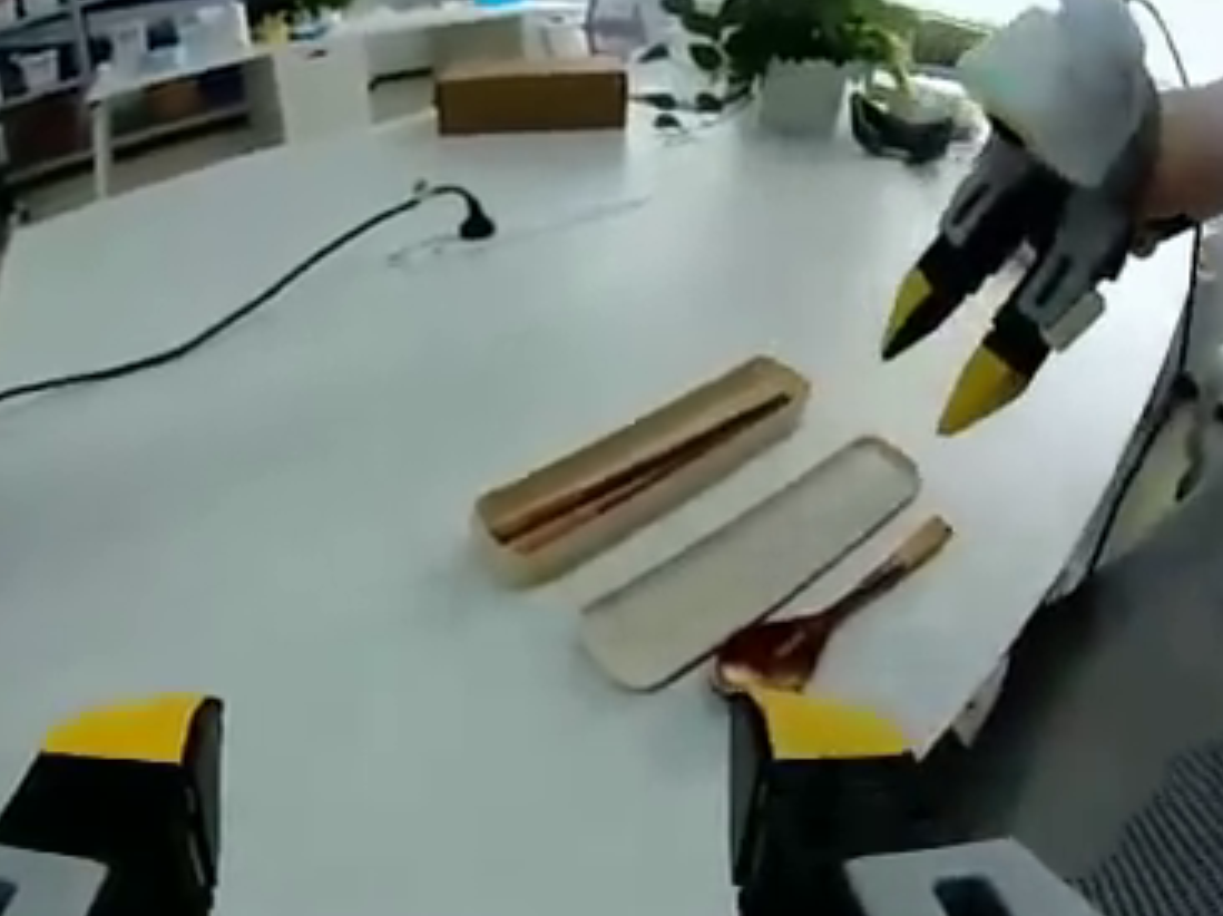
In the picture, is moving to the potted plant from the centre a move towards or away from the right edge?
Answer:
towards
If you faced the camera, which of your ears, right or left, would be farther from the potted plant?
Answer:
right
